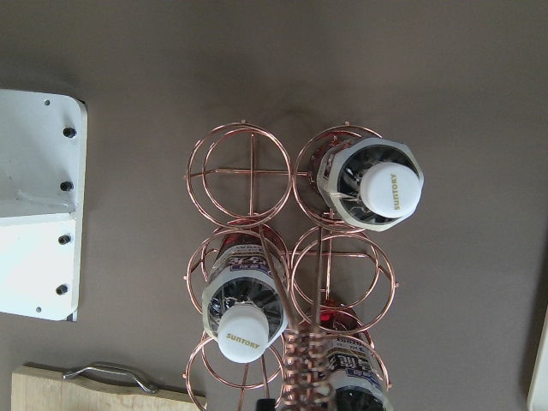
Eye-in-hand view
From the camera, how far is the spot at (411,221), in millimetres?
Roughly 431 millimetres from the viewpoint.
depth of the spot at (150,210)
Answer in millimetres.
Approximately 453 millimetres.
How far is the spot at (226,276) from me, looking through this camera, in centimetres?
Close to 27 centimetres.
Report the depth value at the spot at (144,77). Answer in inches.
It's roughly 17 inches from the lens.
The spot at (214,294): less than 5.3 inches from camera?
no
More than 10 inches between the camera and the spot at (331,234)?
yes
